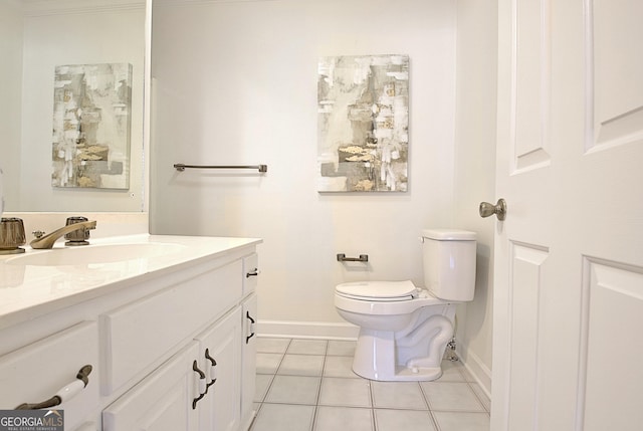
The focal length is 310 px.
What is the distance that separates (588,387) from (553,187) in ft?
1.13

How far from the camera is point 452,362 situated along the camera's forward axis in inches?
74.7

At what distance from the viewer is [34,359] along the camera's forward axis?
38cm

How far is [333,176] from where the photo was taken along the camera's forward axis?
2.14 metres

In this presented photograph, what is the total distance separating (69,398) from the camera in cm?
41

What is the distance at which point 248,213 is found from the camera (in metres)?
2.21

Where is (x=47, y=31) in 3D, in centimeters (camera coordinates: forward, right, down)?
(104, -91, -61)

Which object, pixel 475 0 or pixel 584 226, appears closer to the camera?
pixel 584 226

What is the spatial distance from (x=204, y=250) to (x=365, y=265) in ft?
4.66

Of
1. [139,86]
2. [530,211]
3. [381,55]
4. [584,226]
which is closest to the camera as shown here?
[584,226]

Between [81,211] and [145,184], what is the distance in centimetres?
35

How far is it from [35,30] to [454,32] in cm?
218

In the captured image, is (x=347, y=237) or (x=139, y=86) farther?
(x=347, y=237)

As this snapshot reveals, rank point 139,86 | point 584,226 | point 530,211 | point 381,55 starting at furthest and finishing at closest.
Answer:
point 381,55
point 139,86
point 530,211
point 584,226

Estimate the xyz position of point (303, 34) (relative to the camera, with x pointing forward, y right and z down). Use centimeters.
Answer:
(216, -12, -124)

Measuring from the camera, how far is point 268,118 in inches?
86.4

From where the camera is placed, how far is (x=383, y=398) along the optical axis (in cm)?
151

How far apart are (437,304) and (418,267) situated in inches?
16.0

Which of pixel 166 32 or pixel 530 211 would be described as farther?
pixel 166 32

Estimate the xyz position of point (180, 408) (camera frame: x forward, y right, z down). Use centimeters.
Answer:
(71, -32, 44)

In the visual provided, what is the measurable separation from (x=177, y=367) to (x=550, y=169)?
885 mm

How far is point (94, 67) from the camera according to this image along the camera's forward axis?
1211 mm

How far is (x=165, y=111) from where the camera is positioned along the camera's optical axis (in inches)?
88.6
